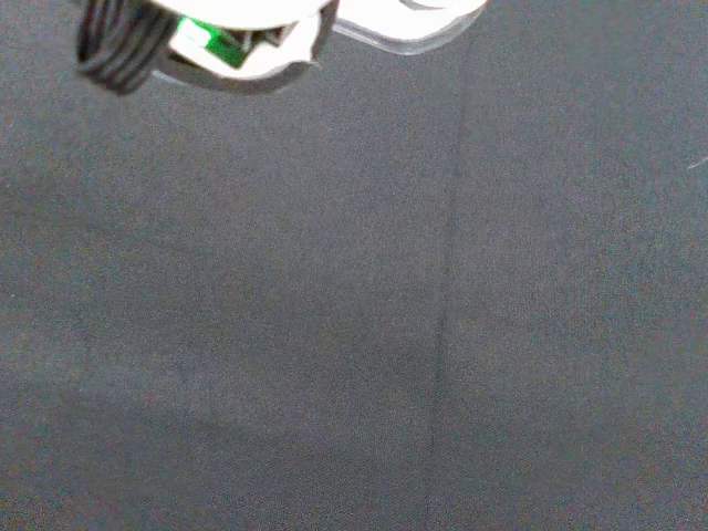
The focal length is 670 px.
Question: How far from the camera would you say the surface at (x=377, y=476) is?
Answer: 0.231 m

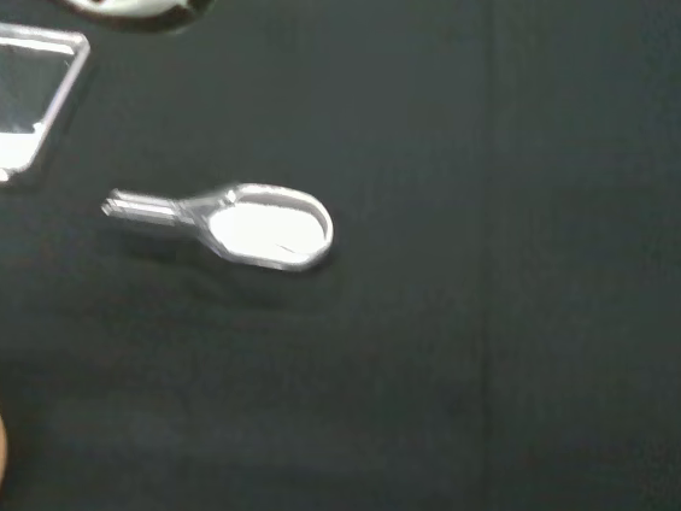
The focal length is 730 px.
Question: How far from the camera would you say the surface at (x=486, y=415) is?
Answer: 0.305 m

